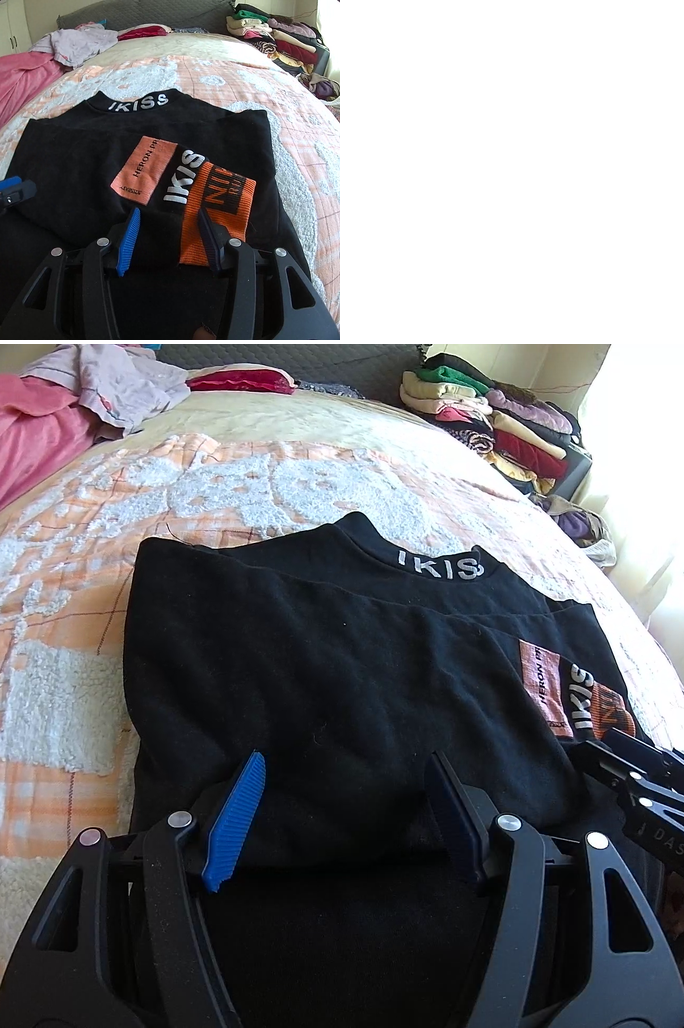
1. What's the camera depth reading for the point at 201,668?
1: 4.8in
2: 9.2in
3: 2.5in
1: 4.8in
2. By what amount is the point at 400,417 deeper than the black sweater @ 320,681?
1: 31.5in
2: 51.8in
1: 31.5in
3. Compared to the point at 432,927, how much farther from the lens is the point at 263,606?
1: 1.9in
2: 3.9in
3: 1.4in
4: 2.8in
1: 1.9in
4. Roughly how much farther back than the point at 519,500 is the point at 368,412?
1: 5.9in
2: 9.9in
2: 9.9in
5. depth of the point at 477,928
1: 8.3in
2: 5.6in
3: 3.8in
3: 3.8in
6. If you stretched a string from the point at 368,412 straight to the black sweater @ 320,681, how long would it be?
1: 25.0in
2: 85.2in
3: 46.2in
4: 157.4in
3: 46.2in
